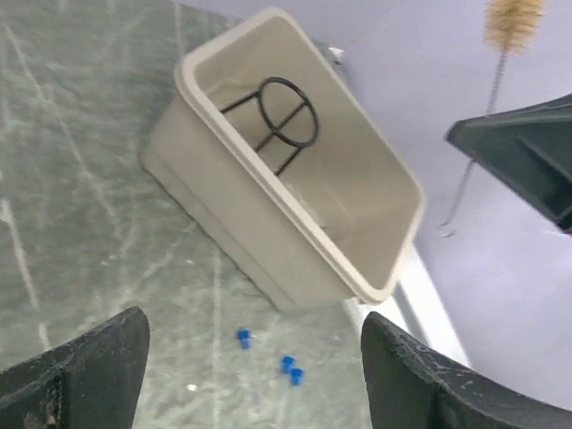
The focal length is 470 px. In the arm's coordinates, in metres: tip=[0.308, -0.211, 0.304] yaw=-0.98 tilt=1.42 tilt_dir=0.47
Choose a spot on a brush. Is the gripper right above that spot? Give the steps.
Brush: pixel (518, 27)
Going straight down, the gripper lands at: (24, 425)
Error right in the image ≈ 0.106 m
Error up in the image ≈ 0.162 m
Image right, in the arm's axes = (cos(yaw), sin(yaw)) = (cos(-0.98), sin(-0.98)) = (0.557, -0.830)
Image up, in the arm's axes = (-sin(yaw), cos(yaw)) = (0.830, 0.557)
Move = error right · image right + error up · image up = 0.106 · (0.557, -0.830) + 0.162 · (0.830, 0.557) = (0.194, 0.002) m
Target = tip + move = (0.308, -0.211) + (0.194, 0.002) = (0.502, -0.209) m
Distance to move = √(0.194² + 0.002²) = 0.194 m
Lined up (within 0.02 m)? 0.194 ≥ 0.02, so no
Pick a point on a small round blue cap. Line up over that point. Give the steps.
Small round blue cap: pixel (298, 374)
Going straight down, the gripper lands at: (24, 425)
Error right in the image ≈ 0.271 m
Error up in the image ≈ 0.086 m
Image right, in the arm's axes = (cos(yaw), sin(yaw)) = (cos(-0.98), sin(-0.98)) = (0.557, -0.830)
Image up, in the arm's axes = (-sin(yaw), cos(yaw)) = (0.830, 0.557)
Move = error right · image right + error up · image up = 0.271 · (0.557, -0.830) + 0.086 · (0.830, 0.557) = (0.222, -0.177) m
Target = tip + move = (0.308, -0.211) + (0.222, -0.177) = (0.530, -0.388) m
Distance to move = √(0.222² + (-0.177)²) = 0.284 m
Lined up before moving (within 0.02 m)? 0.284 ≥ 0.02, so no
